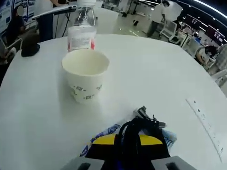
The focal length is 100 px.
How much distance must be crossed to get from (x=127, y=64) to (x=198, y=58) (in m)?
2.088

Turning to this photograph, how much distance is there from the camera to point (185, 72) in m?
0.369

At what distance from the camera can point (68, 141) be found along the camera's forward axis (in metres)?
0.129

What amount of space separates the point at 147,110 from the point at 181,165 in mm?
163

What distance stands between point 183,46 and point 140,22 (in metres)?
2.737

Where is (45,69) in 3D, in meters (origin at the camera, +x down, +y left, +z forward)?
(-0.046, 0.194, 0.226)

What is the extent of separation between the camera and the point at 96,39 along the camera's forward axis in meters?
0.392

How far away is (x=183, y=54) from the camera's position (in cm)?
56.4

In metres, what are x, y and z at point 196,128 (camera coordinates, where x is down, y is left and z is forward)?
(0.116, -0.219, 0.172)

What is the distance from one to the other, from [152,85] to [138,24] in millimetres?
4963

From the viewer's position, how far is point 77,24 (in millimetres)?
136

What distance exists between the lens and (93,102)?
188mm

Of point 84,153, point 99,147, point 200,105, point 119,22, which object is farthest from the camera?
point 119,22

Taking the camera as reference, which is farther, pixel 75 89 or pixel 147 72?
pixel 147 72

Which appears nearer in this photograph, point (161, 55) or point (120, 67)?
point (120, 67)

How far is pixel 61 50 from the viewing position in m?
0.299

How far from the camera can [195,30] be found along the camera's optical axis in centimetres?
185.7

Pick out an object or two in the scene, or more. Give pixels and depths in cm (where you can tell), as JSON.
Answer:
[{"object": "narrow slot strip", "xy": [208, 126], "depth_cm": 17.9}, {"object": "cup", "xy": [86, 80], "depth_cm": 12.7}, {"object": "packet", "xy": [102, 134]}]
